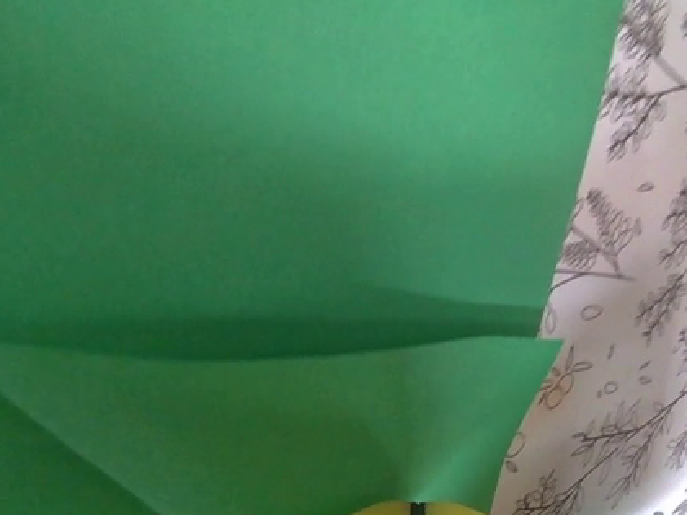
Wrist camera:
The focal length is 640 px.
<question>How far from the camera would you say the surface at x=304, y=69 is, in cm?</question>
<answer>around 7.7 centimeters</answer>
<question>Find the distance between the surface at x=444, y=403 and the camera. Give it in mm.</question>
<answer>around 103 millimeters</answer>
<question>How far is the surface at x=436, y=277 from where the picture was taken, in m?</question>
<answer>around 0.098 meters</answer>
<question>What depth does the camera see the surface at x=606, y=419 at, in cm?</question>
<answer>around 13.8 centimeters</answer>
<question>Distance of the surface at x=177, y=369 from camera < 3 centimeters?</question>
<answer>no</answer>
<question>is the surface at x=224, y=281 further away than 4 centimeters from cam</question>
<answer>yes</answer>
